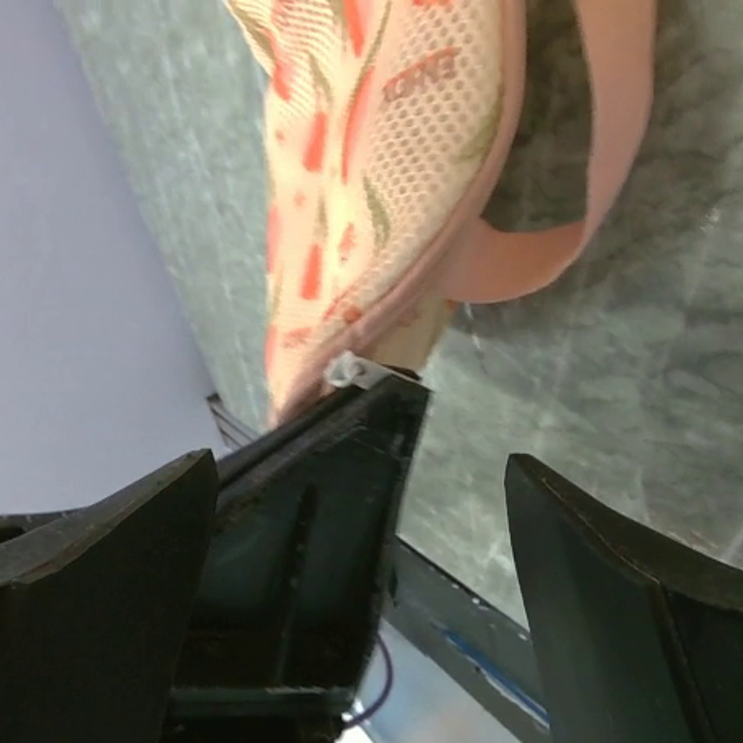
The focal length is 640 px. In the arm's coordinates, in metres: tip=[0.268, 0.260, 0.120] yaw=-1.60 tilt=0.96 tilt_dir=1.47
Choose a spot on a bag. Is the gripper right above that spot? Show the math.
Bag: at (394, 98)
Spot straight below the gripper: (410, 436)
Gap right in the image ≈ -0.046 m
Gap up in the image ≈ 0.059 m
Image right, in the arm's axes = (cos(yaw), sin(yaw)) = (cos(-1.60), sin(-1.60)) = (-0.029, -1.000)
Image up, in the arm's axes = (-sin(yaw), cos(yaw)) = (1.000, -0.029)
Move = gap right * image right + gap up * image up = -0.046 * (-0.029, -1.000) + 0.059 * (1.000, -0.029) = (0.060, 0.044) m
Goal = tip + move = (0.268, 0.260) + (0.060, 0.044) = (0.328, 0.304) m
Distance to move = sqrt(0.060^2 + 0.044^2) = 0.074 m
Lined up (within 0.02 m)? 0.074 >= 0.02, so no
